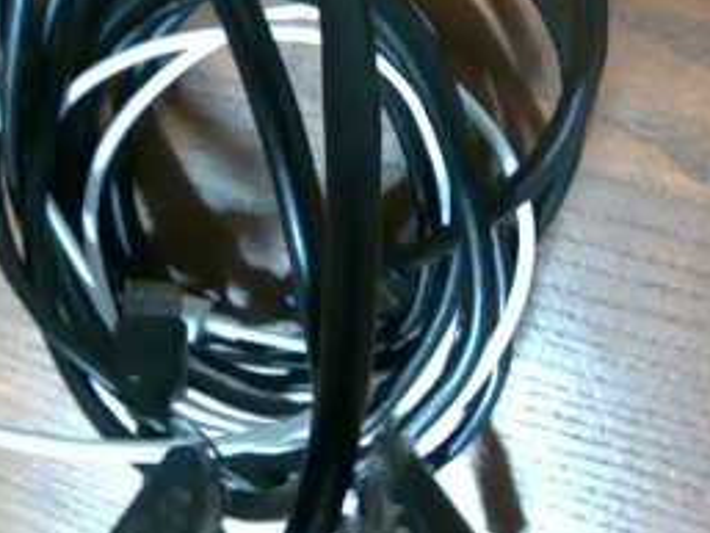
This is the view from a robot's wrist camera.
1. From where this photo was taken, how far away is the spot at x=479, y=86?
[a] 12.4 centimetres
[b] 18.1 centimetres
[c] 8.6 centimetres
b
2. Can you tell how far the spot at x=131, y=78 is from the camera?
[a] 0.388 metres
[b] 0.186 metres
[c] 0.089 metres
b
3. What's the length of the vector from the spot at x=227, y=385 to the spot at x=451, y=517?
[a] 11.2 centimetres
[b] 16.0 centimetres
a
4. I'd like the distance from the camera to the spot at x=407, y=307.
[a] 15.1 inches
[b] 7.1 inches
b
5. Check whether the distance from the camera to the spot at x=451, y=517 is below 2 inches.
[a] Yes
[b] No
b
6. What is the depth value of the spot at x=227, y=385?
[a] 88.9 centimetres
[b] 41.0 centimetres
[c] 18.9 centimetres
c
